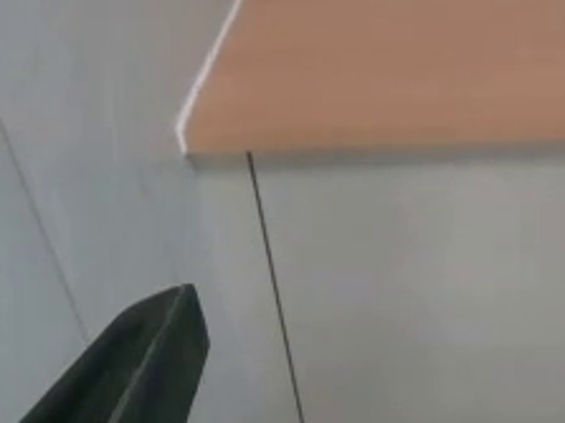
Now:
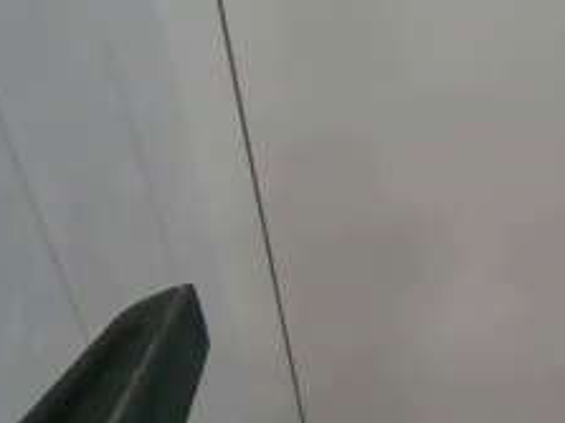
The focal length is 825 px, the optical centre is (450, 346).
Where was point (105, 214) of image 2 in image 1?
out of view
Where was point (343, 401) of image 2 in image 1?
out of view
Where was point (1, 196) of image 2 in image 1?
out of view
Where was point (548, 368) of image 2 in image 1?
out of view
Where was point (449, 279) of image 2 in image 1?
out of view
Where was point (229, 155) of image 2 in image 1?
out of view
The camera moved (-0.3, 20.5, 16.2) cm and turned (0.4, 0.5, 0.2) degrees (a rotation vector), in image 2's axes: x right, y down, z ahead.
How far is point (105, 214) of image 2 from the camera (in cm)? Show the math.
Same point in image 1: out of view, so can't triangulate
Depth by eye ≈ 36.6 cm
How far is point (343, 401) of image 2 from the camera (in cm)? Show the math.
Same point in image 1: out of view, so can't triangulate
Depth by eye ≈ 67.1 cm
